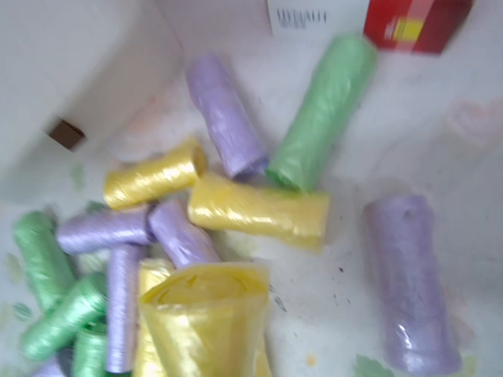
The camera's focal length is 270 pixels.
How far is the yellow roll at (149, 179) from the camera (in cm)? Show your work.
Real span: about 10.2 cm
Edge pixels: (104, 199), (204, 155)
Span in pixels = sqrt((204 - 104)^2 + (199 - 155)^2) = 109 px
Distance from the camera = focal length * real span / span in pixels = 270 * 10.2 / 109 = 25.3 cm
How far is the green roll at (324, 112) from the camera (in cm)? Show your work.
Real span: about 3.6 cm
Edge pixels: (302, 101), (346, 123)
Span in pixels = sqrt((346 - 302)^2 + (123 - 101)^2) = 49 px
Distance from the camera = focal length * real span / span in pixels = 270 * 3.6 / 49 = 19.8 cm
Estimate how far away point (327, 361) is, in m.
0.198
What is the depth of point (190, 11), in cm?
27.5
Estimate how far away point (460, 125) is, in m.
0.185
